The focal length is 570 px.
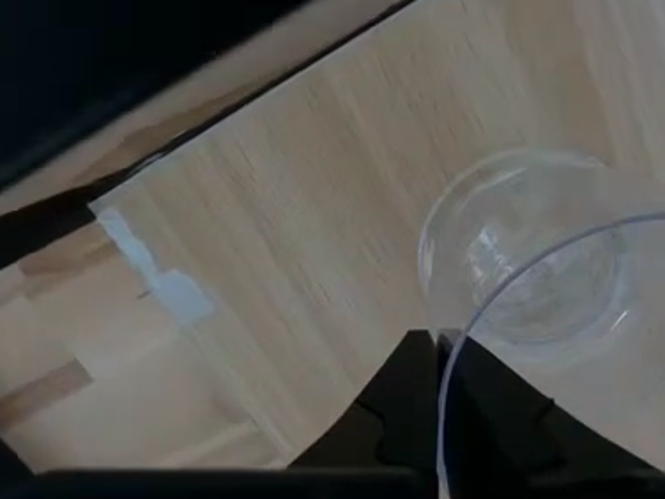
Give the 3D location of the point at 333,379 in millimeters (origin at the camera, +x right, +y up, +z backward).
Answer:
(1, -43, -189)

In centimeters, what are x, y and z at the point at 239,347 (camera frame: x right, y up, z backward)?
(-2.9, -3.2, -18.8)

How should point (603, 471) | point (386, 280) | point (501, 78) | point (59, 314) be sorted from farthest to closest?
point (59, 314)
point (386, 280)
point (501, 78)
point (603, 471)

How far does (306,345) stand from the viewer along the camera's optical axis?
0.611ft

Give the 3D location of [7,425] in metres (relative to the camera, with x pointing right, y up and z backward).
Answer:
(-0.140, -0.077, -0.260)

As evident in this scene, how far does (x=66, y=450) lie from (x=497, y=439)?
0.249 metres

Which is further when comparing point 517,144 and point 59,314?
point 59,314

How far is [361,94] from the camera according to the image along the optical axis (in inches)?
6.31

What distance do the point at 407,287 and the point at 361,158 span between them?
0.139ft

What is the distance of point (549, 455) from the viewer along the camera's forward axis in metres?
0.059

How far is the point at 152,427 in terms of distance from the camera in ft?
0.833

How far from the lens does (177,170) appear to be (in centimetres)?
17.1

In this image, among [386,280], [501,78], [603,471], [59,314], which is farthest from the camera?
[59,314]

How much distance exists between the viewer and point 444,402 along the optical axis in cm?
8.6

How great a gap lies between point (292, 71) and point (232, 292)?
0.069 meters

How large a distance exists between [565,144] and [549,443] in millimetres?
119

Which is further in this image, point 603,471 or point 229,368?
point 229,368

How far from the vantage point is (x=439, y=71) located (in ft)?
0.514

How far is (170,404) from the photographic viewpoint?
0.818ft

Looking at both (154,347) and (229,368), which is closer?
(229,368)

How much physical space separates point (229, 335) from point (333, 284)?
0.038 m

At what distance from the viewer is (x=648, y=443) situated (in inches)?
7.49

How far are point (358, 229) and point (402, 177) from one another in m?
0.020
